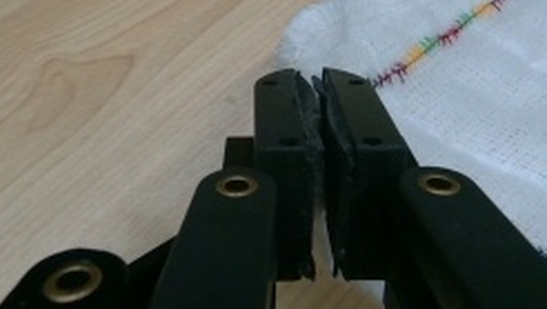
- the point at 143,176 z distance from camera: 5.4 inches.
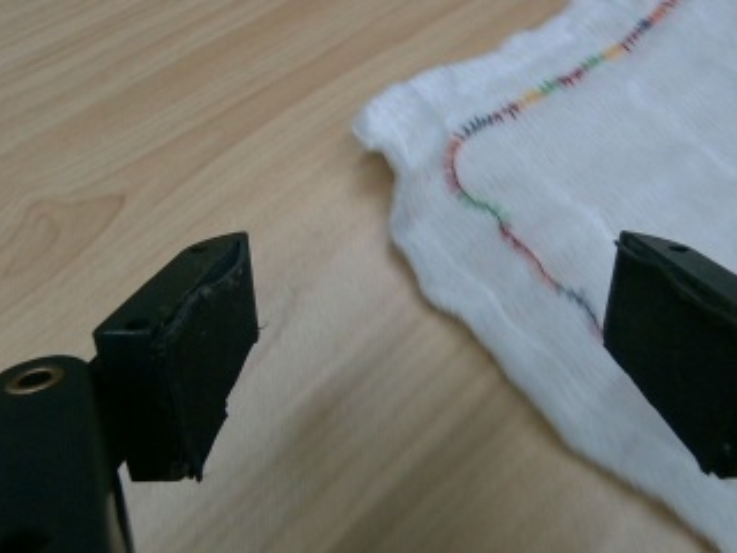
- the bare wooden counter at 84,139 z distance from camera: 6.7 inches.
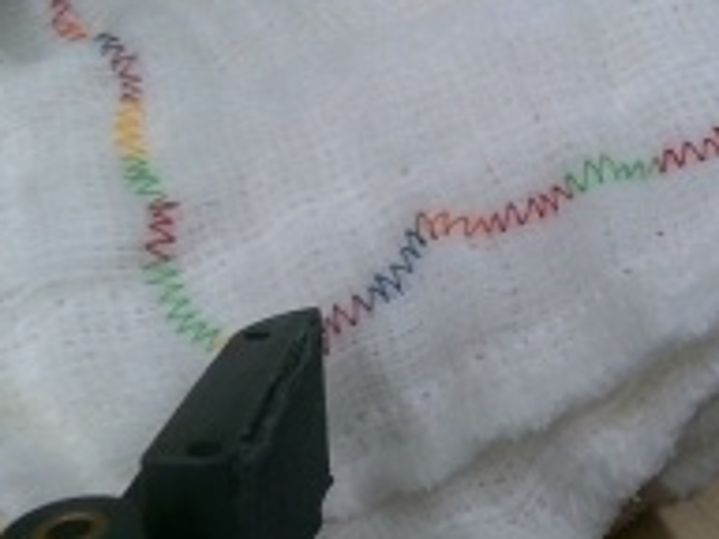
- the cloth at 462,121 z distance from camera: 4.7 inches.
